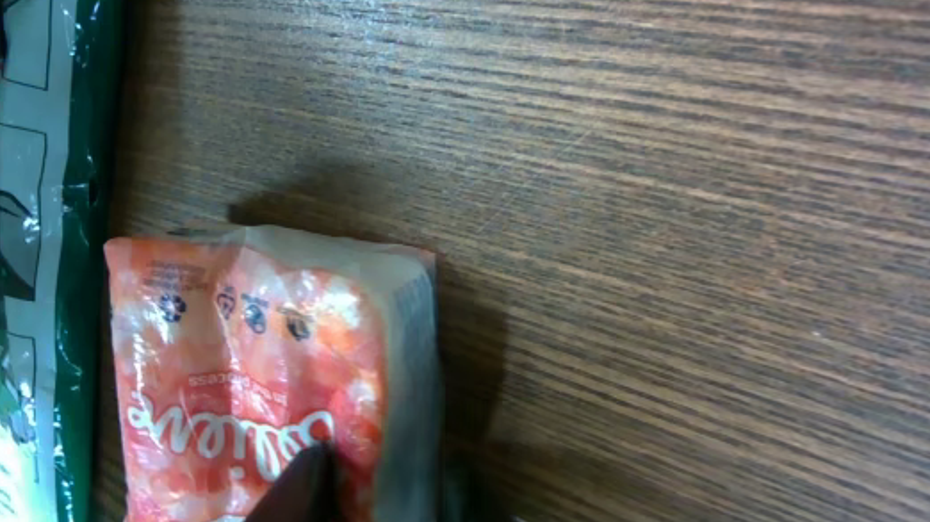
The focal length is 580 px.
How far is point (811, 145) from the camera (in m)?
0.07
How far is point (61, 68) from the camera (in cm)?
11.7
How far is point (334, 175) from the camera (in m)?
0.10
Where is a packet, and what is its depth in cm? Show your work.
Position in the image: (264, 389)
Edge pixels: (118, 406), (440, 406)
Span in pixels = 440 - 118 = 322 px
True span ≈ 5.7 cm
Distance from the camera = focal length × true span / span in pixels = 580 × 5.7 / 322 = 10.3 cm
